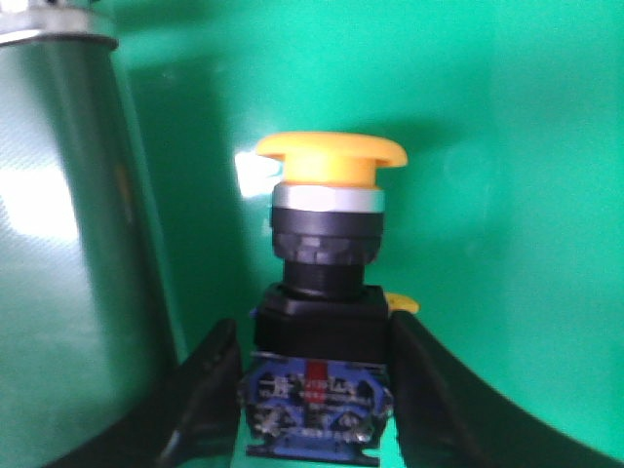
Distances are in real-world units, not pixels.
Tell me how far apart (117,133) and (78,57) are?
0.054 feet

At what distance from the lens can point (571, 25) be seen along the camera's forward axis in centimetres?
15.0

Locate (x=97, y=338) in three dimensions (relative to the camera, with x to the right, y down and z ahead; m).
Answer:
(-0.044, 0.024, 0.101)

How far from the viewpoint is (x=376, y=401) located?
0.343 ft

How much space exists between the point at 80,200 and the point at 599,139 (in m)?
0.15

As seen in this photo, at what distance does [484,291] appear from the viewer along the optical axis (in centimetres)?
16.3

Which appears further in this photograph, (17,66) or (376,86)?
(376,86)

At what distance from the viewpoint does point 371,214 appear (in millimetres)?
106

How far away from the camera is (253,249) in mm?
162

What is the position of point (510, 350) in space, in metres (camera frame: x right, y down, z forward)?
(0.069, 0.044, 0.165)

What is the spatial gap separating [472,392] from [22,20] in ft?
0.34

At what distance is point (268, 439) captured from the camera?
106mm

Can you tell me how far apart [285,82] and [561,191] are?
9.6 centimetres

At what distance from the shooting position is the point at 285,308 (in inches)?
4.10

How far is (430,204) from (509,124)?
35 mm

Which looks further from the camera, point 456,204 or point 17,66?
point 456,204

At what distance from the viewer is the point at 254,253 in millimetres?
163

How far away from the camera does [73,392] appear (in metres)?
0.10

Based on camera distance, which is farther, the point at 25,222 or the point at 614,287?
the point at 614,287

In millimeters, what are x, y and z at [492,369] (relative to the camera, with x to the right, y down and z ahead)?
(63, 50, 166)

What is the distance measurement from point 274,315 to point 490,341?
9.4cm
